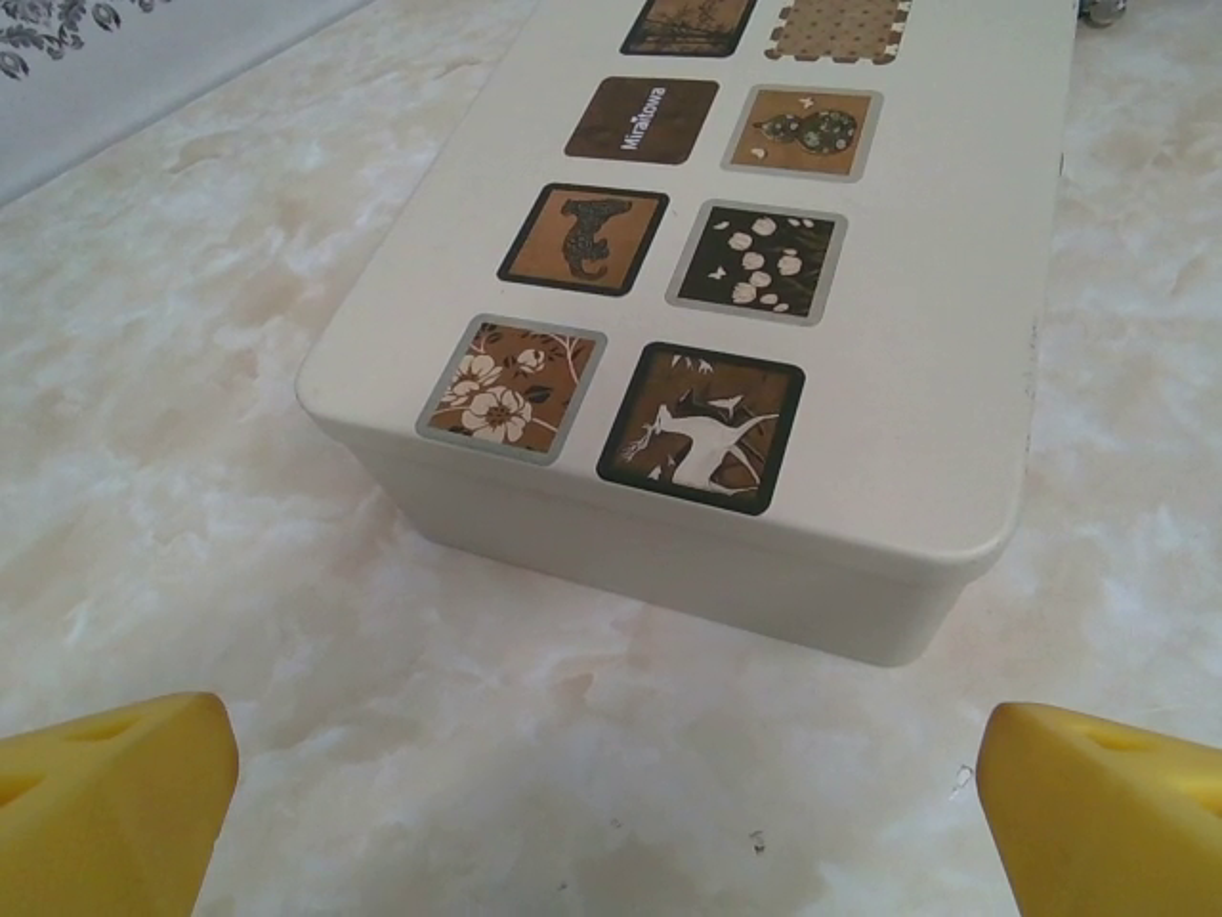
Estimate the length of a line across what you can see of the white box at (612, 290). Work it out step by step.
Actual size: about 17.5 cm
Endpoints: (371, 262), (1035, 339)
Size in the image = sqrt((1035 - 371)^2 + (339 - 262)^2) = 668 px
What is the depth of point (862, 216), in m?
0.192
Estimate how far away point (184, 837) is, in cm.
8.5
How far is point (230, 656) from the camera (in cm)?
25.7
